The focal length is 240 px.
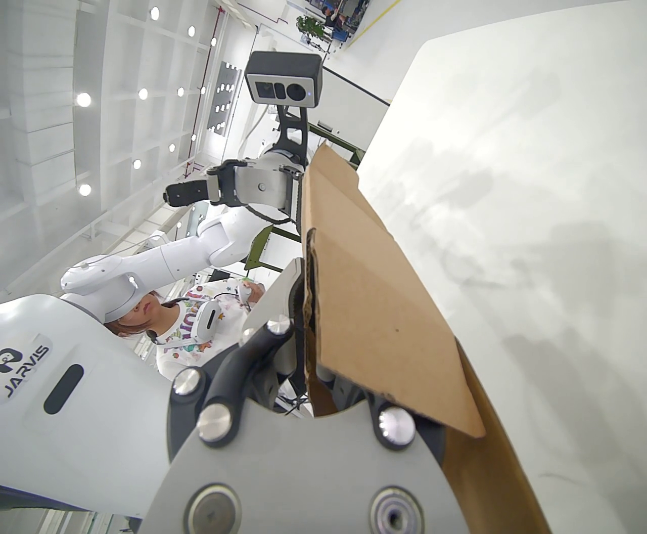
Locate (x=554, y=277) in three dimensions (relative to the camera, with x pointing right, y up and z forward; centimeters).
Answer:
(18.3, -1.4, 16.7)

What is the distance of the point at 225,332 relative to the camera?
0.896 meters

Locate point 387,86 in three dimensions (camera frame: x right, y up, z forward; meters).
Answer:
(0.747, 1.759, 2.343)

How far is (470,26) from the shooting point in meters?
1.364

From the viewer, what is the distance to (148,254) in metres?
0.505

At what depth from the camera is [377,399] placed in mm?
63

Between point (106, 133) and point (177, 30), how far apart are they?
8.598 feet

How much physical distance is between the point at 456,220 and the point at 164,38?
6681 millimetres

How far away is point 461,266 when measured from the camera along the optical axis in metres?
0.252

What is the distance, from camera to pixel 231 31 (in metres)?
5.390

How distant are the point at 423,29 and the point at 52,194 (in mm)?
5662

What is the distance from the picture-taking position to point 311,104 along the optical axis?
0.218 metres

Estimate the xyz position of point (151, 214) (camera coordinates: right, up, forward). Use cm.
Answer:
(-403.2, 109.7, 581.5)

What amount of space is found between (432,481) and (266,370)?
2.03 inches

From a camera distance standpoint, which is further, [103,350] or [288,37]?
[288,37]

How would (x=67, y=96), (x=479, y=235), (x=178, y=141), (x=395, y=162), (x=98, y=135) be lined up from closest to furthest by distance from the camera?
(x=479, y=235)
(x=395, y=162)
(x=67, y=96)
(x=98, y=135)
(x=178, y=141)

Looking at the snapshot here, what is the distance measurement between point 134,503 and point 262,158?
1.757 ft

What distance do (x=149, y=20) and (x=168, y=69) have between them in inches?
38.32

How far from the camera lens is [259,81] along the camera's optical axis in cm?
20.7

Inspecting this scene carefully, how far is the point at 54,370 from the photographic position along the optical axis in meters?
0.294

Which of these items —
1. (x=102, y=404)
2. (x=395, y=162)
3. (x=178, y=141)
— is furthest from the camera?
(x=178, y=141)

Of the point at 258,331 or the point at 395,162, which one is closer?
the point at 258,331

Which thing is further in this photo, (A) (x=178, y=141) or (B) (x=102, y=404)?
(A) (x=178, y=141)
